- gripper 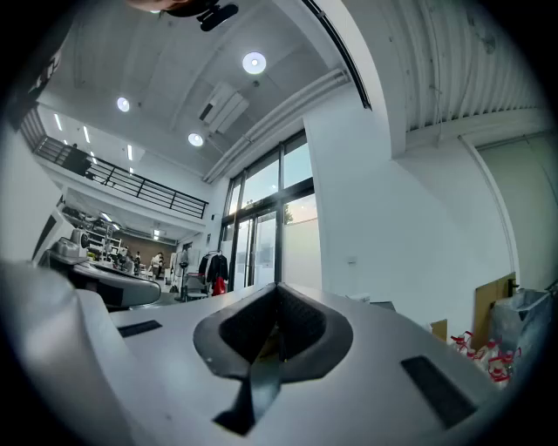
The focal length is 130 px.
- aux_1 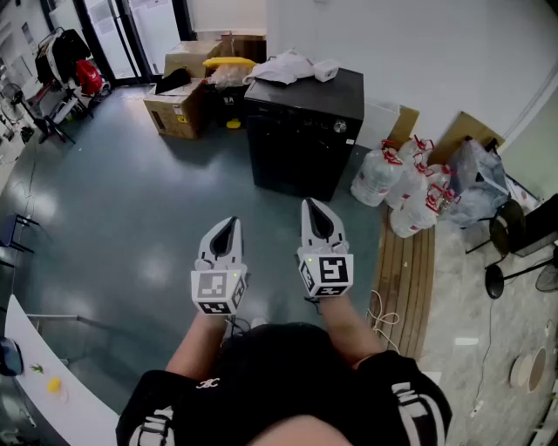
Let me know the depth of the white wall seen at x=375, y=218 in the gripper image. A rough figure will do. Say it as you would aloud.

One hundred twenty-nine centimetres.

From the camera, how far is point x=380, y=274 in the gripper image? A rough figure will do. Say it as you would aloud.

One hundred ten centimetres.

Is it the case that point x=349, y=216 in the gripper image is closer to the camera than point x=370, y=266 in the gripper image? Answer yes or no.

No.

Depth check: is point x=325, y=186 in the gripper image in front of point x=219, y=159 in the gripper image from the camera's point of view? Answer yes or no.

Yes.

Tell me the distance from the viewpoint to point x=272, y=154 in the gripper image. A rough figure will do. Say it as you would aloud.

Three hundred eighty-six centimetres.

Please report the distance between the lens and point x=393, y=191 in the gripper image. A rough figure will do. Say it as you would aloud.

One hundred twenty-two centimetres.

